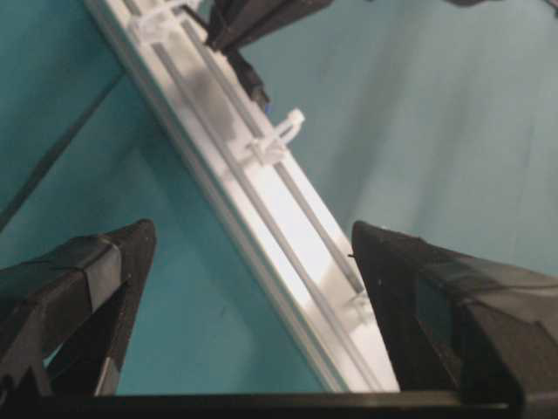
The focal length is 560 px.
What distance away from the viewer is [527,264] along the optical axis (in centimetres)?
46.2

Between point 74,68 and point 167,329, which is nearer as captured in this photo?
point 167,329

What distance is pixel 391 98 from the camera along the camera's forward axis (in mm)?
481

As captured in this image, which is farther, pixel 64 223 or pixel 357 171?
pixel 357 171

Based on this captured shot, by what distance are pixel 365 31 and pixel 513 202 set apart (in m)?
0.200

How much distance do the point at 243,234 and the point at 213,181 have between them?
4.0 centimetres

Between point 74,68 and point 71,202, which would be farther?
point 74,68

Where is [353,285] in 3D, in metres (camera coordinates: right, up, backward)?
(0.055, -0.052, -0.361)

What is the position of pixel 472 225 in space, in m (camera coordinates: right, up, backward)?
(0.167, -0.017, -0.456)

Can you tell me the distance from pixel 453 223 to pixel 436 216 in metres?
0.017

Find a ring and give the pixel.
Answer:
(280, 139)

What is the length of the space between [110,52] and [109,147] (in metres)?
0.079

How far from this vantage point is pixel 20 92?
1.166ft

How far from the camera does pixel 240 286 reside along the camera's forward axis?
0.357 meters

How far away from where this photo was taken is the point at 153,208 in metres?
0.356

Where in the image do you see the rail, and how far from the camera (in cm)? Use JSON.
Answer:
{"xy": [288, 228], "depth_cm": 35.7}

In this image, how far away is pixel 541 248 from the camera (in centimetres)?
47.7

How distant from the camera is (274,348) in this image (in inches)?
13.74

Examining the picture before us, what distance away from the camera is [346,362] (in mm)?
336
